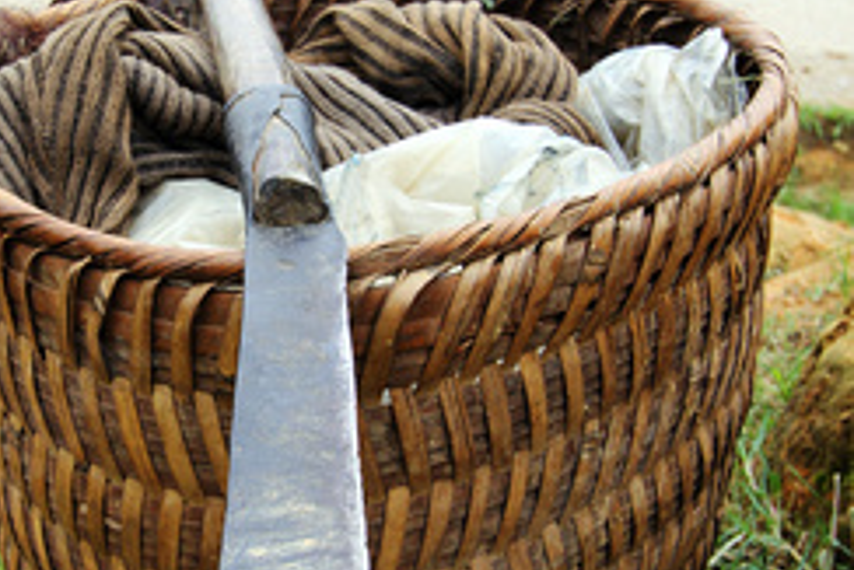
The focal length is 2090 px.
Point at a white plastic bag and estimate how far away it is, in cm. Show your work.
Pixel: (495, 155)
Endpoints: (138, 239), (740, 92)
Span in pixels = √((740 - 138)² + (239 - 92)²) = 620 px
Physical span ≈ 33.6 cm
Depth = focal length · physical span / span in pixels = 2090 · 33.6 / 620 = 113.3 cm
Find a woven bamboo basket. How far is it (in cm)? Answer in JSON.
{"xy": [456, 459], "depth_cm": 97.4}
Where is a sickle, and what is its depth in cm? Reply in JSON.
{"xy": [306, 403], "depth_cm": 85.6}
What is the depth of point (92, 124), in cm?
113.2
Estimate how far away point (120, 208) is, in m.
1.128
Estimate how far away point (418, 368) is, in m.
0.947
